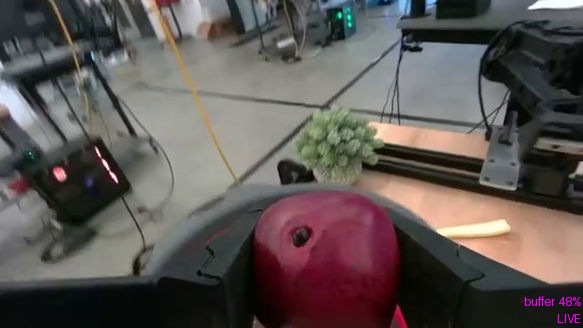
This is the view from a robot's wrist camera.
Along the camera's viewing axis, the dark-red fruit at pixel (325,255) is 7.4 cm out.
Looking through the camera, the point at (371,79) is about 313.0 cm away.
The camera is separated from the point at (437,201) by 48.2 cm.
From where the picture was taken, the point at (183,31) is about 569.8 cm away.
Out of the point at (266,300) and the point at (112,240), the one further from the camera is the point at (112,240).
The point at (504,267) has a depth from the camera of 6.4 cm.
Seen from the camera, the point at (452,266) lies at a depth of 6.4 cm.
